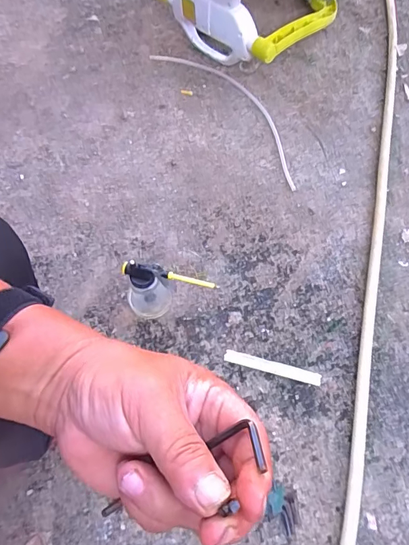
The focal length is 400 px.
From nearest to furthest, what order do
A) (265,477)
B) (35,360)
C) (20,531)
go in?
(265,477), (35,360), (20,531)

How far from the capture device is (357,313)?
2.452ft

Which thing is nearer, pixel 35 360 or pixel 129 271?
pixel 35 360

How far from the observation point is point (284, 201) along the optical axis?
86.6cm

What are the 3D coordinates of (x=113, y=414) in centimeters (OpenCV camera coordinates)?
(-4.6, 7.2, 21.4)

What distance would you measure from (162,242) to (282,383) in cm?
38.2

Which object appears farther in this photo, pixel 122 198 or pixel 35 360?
pixel 122 198

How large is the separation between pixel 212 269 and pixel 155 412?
0.629 m

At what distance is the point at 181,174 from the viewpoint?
3.088 feet

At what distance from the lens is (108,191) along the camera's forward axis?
0.944 m

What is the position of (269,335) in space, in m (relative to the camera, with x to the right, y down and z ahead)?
(0.123, 0.118, 0.759)

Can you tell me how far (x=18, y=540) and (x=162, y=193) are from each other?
0.678m

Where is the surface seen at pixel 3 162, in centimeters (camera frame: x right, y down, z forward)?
(-48.9, -27.3, 101.2)

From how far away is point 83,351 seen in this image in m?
0.254

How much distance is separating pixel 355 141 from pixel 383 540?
2.516 feet

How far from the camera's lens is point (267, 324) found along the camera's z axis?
30.18 inches

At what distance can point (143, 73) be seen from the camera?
3.570ft

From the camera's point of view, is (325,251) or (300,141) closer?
(325,251)

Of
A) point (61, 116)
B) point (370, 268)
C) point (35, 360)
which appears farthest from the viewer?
point (61, 116)

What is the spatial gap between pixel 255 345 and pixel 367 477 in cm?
27.6

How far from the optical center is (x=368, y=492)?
63.4cm

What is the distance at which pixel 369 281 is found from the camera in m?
0.764

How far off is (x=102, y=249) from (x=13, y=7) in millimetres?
1029
